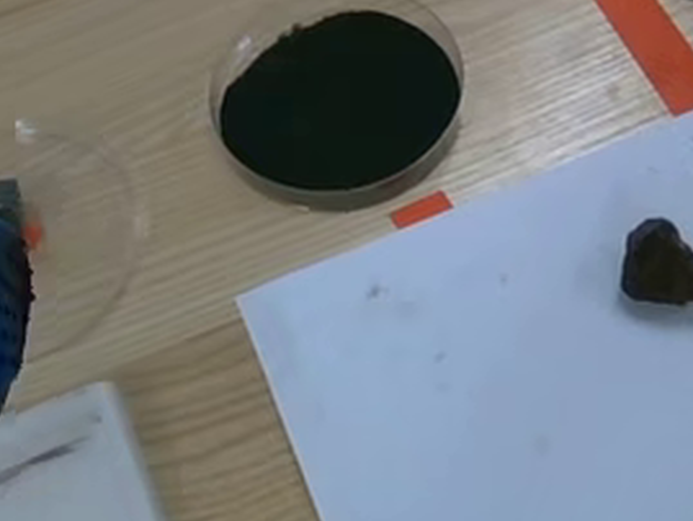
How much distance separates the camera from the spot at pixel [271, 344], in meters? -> 0.320
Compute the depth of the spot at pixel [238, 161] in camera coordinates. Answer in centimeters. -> 35.2
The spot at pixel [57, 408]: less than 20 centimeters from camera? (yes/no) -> No.
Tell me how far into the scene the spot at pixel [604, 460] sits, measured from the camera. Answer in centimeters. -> 29.2
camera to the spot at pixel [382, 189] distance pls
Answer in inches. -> 13.5
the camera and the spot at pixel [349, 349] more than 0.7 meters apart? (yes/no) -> No.
